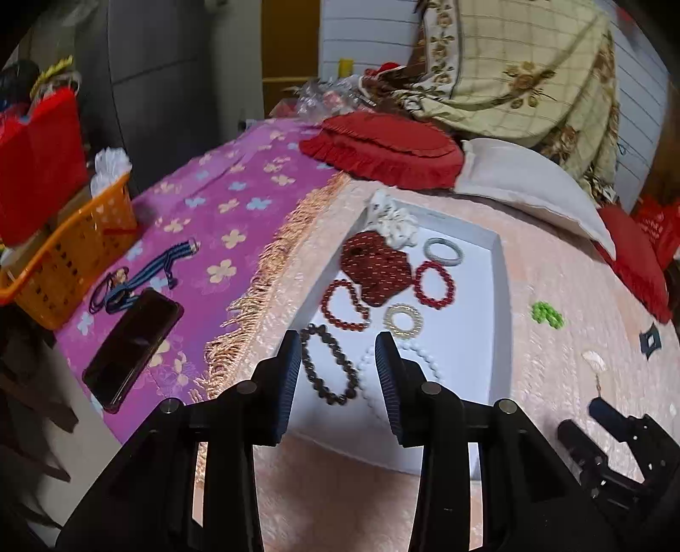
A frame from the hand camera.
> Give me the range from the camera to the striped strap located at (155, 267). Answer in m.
0.307 m from the camera.
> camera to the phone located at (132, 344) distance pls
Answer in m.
I'd say 0.226 m.
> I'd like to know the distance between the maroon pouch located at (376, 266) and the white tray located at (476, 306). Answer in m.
Close to 0.135 m.
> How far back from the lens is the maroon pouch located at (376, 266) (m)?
Somewhere near 0.281 m.
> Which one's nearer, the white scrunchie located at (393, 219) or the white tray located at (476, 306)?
The white tray is in front.
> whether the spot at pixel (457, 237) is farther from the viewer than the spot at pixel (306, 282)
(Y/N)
Y
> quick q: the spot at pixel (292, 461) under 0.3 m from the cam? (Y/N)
Y
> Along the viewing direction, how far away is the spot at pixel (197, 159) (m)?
0.576 m from the camera.
